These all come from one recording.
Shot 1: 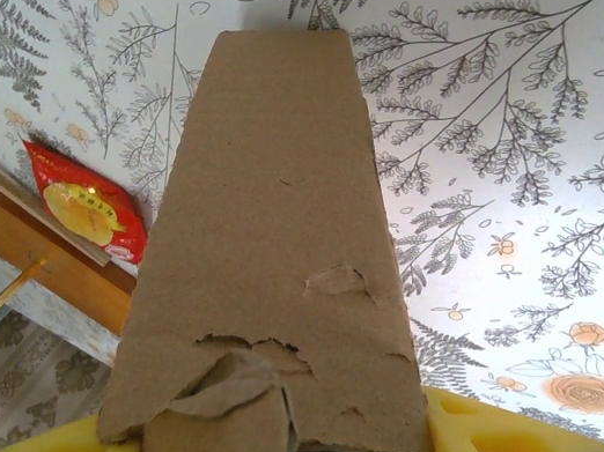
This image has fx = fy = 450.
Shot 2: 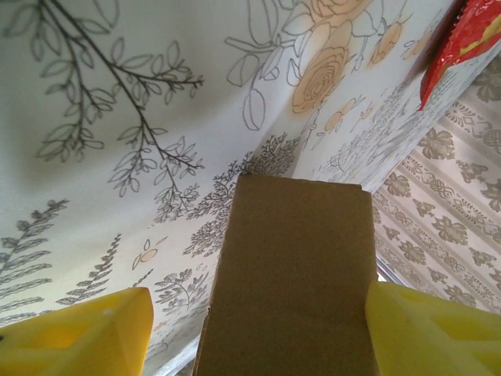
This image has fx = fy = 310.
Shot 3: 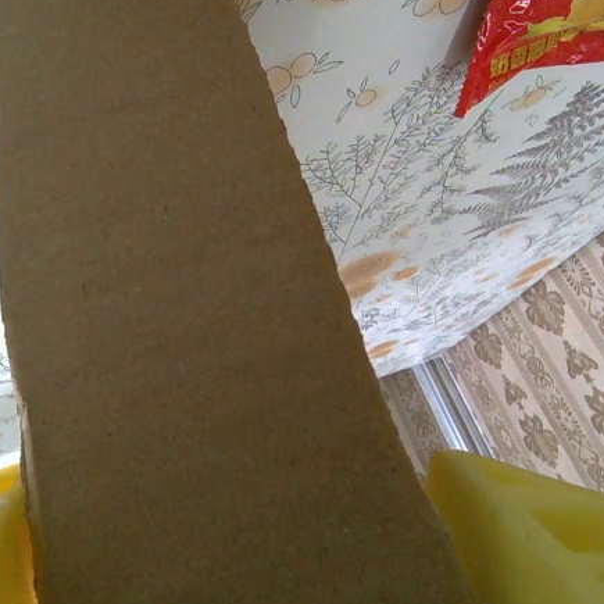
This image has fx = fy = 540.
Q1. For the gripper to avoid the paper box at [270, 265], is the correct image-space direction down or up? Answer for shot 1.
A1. down

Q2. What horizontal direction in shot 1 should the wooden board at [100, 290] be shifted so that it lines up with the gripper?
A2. right

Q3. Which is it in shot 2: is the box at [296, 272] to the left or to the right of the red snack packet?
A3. left

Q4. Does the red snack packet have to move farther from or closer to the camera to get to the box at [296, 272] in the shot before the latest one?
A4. closer

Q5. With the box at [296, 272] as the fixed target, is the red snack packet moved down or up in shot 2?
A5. down

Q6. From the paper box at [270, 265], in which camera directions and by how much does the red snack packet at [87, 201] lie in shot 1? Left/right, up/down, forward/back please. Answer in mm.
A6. left 142 mm; up 34 mm; forward 242 mm

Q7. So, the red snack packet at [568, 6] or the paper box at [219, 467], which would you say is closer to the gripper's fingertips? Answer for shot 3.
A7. the paper box

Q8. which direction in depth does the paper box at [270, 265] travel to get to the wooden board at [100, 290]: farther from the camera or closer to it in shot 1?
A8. farther

